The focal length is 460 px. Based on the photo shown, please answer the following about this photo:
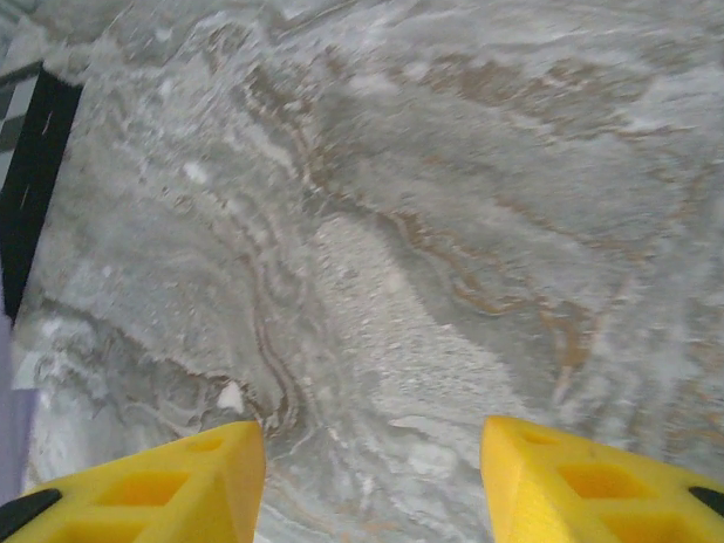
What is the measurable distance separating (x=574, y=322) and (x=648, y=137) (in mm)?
94

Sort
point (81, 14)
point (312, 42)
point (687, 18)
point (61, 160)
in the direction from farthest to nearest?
1. point (81, 14)
2. point (61, 160)
3. point (312, 42)
4. point (687, 18)

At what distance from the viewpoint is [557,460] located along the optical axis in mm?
71

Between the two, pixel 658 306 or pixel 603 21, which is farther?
pixel 603 21

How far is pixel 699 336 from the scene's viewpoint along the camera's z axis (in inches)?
7.17

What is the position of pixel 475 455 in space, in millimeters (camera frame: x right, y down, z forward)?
(52, 85, 211)

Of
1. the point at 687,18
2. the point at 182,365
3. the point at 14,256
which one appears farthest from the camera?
the point at 14,256

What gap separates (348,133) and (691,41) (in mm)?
186

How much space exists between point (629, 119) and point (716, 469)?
155mm

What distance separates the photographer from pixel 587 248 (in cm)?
21.1

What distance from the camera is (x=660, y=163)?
0.205m

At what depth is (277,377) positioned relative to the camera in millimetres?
274

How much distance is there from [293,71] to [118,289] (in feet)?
0.719

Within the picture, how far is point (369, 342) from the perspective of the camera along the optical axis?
0.825 feet

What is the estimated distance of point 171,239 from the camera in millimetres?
353

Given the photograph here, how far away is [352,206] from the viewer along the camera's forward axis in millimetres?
280

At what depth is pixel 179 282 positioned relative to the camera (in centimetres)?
33.6

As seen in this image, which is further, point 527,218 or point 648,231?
point 527,218

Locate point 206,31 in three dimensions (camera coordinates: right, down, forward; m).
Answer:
(-0.138, -0.214, 0.404)

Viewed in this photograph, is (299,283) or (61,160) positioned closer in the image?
(299,283)

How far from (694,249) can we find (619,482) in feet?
0.536

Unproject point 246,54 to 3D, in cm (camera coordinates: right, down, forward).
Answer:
(-9.3, -17.6, 36.8)

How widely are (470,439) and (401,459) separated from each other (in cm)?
3.7
